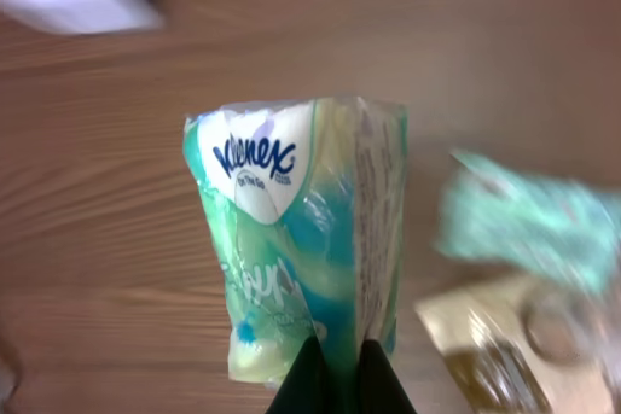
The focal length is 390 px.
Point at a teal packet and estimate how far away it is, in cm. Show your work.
Pixel: (540, 222)
Endpoints: (523, 266), (546, 178)
Span in the image = sqrt((546 - 523)^2 + (266 - 178)^2) = 91 px
Physical span: about 6.7 cm
Depth = focal length * physical span / span in the image = 390 * 6.7 / 91 = 28.7 cm
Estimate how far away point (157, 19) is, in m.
0.33
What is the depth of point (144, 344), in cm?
37.0
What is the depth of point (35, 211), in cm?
36.9
